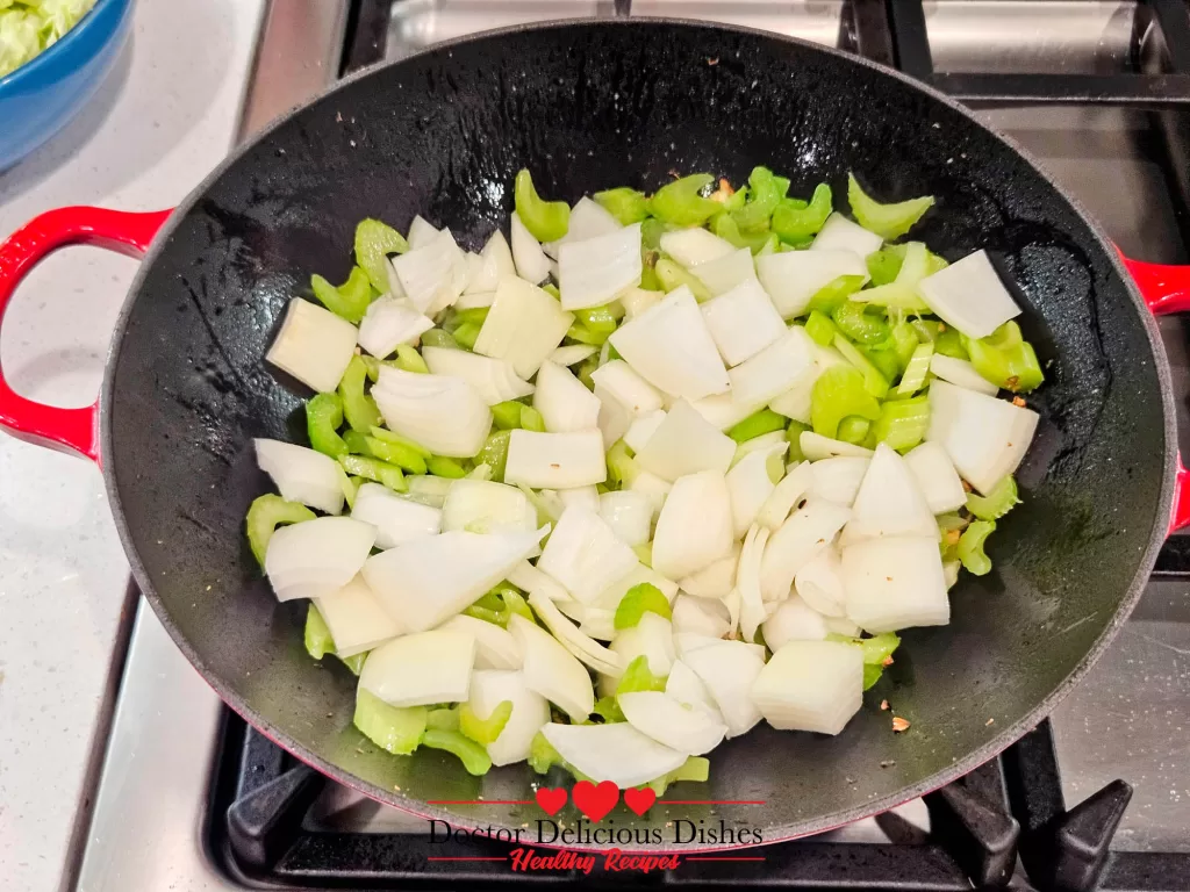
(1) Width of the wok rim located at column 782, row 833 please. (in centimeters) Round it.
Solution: Approximately 30 centimeters.
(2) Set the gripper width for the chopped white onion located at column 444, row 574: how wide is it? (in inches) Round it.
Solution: Approximately 1 inch.
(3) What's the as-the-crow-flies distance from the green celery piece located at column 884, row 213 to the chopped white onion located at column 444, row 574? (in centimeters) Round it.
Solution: Approximately 21 centimeters.
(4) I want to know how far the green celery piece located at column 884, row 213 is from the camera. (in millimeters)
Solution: Approximately 451 millimeters.
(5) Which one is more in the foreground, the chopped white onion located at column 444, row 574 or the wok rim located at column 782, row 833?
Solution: The wok rim.
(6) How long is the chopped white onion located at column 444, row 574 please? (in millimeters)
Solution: Approximately 53 millimeters.
